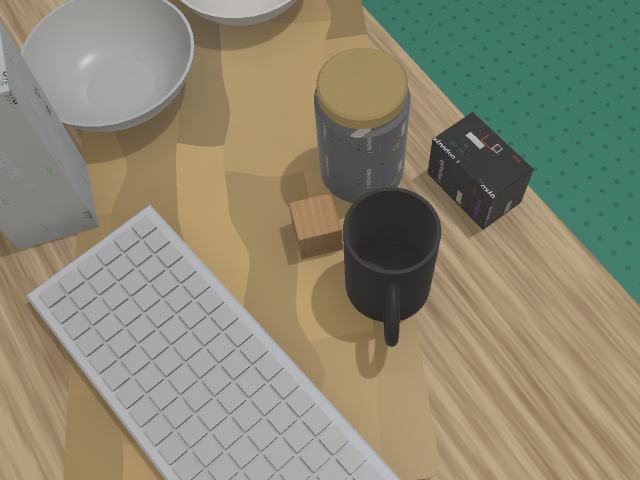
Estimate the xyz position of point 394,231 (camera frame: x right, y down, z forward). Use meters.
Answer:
(0.062, -0.007, 0.623)

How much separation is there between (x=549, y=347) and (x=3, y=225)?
0.461m

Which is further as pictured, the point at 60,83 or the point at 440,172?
the point at 60,83

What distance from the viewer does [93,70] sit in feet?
2.464

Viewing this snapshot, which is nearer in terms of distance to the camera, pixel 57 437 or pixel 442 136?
pixel 57 437

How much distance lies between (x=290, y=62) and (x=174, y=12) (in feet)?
0.398

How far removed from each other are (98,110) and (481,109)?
0.980 meters

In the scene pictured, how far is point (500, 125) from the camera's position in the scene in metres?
1.511

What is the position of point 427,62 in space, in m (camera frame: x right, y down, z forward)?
(0.228, -0.377, 1.593)

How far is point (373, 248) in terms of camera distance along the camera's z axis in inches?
25.44

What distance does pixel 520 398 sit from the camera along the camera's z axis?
58.7cm

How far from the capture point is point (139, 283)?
2.059ft

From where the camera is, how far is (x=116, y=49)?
759mm

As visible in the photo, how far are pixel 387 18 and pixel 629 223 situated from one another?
67.7 centimetres

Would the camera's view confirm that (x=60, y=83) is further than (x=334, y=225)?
Yes

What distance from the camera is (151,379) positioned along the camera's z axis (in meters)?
0.589

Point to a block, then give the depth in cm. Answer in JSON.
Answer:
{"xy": [316, 226], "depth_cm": 62.1}

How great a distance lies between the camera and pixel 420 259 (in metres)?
0.635

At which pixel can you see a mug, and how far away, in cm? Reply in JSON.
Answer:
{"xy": [390, 244], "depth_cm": 64.5}
